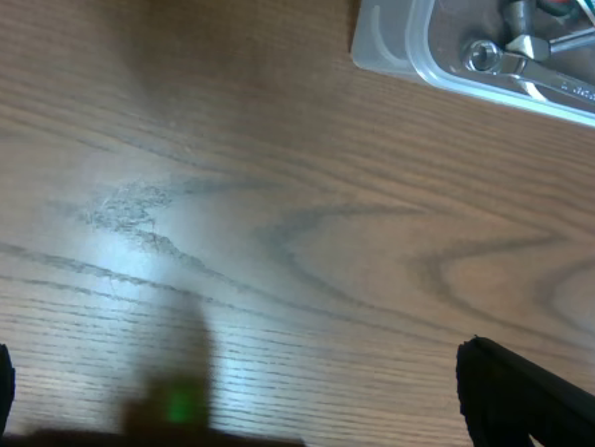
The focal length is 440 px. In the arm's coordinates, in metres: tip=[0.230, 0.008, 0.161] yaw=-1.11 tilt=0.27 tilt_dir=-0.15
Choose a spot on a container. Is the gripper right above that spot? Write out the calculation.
Container: pixel (431, 4)
Where the gripper would land: (203, 195)
Error right in the picture ≈ 0.080 m
Error up in the picture ≈ 0.091 m
Picture right, in the arm's axes = (cos(yaw), sin(yaw)) = (cos(-1.11), sin(-1.11)) = (0.445, -0.896)
Picture up, in the arm's axes = (-sin(yaw), cos(yaw)) = (0.896, 0.445)
Move = error right × picture right + error up × picture up = 0.080 × (0.445, -0.896) + 0.091 × (0.896, 0.445) = (0.117, -0.031) m
New position = tip + move = (0.230, 0.008) + (0.117, -0.031) = (0.347, -0.023) m
Length of the move = √(0.117² + (-0.031)²) = 0.121 m
Lined up (within 0.02 m)? 0.121 ≥ 0.02, so no
